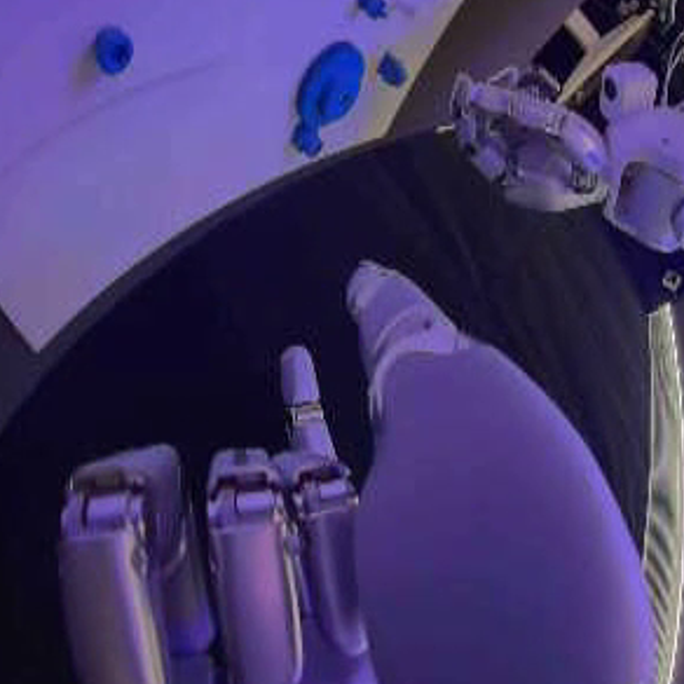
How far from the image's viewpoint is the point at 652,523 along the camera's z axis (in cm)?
96.0

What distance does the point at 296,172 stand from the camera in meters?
0.303

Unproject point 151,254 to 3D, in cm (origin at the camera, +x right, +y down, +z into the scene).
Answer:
(-14.2, -5.7, 21.5)

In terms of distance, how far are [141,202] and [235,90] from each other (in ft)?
0.255

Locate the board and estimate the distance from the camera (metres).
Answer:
(139, 162), 0.154 metres

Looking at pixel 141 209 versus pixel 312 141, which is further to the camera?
pixel 312 141

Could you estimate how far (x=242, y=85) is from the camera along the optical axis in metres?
0.175

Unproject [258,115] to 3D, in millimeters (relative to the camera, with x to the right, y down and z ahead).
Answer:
(-61, -130, 207)

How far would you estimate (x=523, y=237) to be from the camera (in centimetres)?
119.4

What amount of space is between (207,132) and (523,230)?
1379 millimetres

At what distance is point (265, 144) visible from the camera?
237mm

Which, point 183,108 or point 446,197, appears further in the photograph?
point 446,197

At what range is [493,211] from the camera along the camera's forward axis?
114.3 centimetres

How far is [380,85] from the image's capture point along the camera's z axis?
287 mm

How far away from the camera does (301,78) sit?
208 millimetres

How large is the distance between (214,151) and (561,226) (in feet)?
6.049

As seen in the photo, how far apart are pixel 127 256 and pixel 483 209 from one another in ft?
3.947
